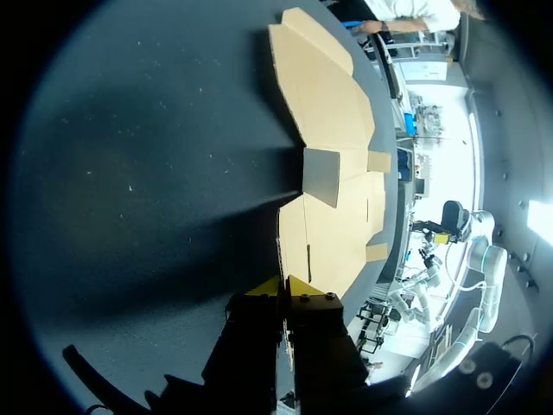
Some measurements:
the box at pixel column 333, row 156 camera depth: 4.8 inches
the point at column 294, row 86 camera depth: 5.1 inches
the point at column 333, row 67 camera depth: 6.9 inches
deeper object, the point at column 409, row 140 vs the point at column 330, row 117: the point at column 409, row 140
